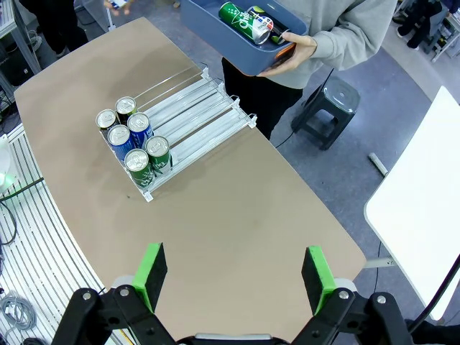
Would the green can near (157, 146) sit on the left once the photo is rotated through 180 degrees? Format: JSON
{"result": "no"}
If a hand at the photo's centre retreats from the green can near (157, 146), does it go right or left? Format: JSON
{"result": "right"}
